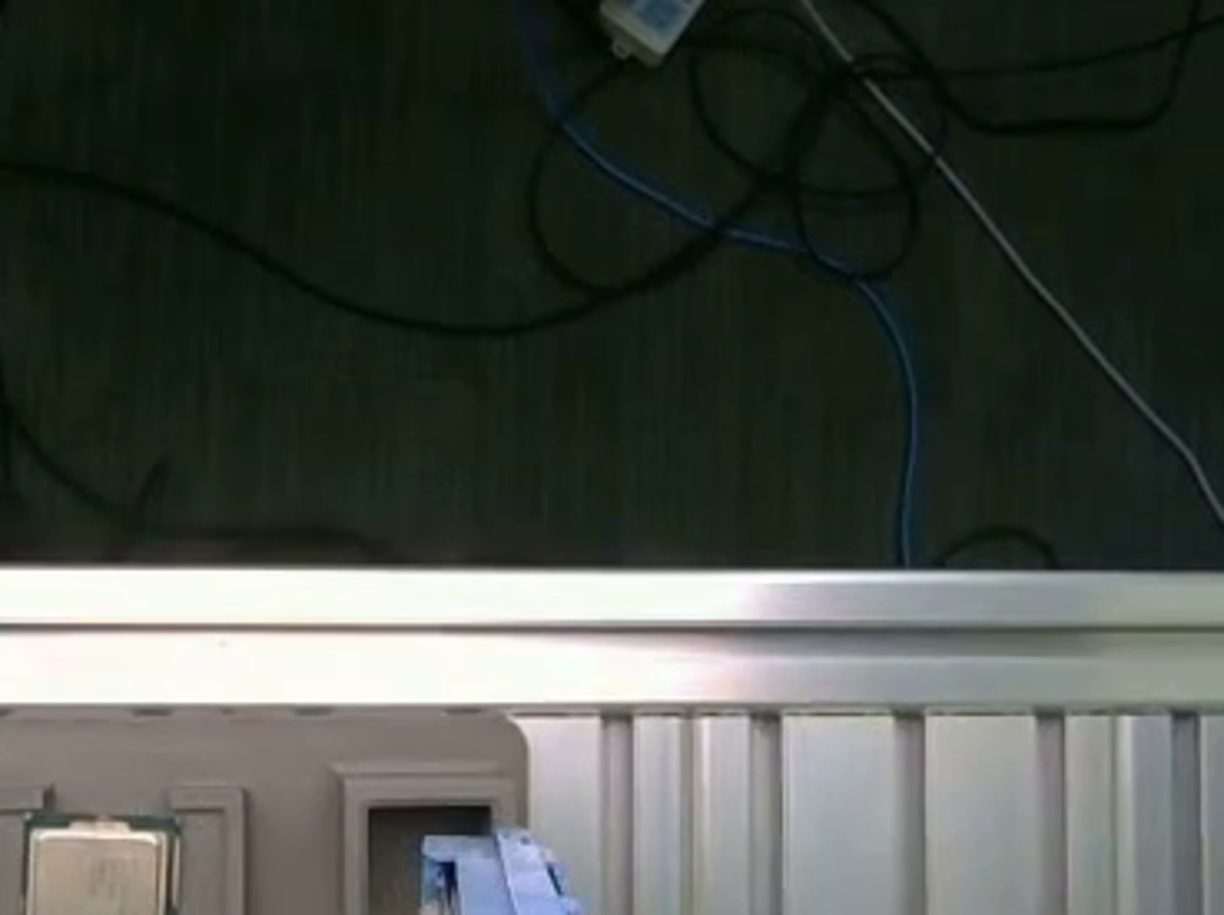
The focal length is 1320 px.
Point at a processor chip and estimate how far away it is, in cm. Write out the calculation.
Location: (97, 896)
Endpoints: (24, 895), (174, 895)
Size in pixels = 174 - 24 = 150 px
Real size ≈ 3.5 cm
Depth = focal length * real size / size in pixels = 1320 * 3.5 / 150 = 30.8 cm
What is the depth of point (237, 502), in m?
1.173
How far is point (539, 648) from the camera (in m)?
0.343
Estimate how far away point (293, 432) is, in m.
1.180
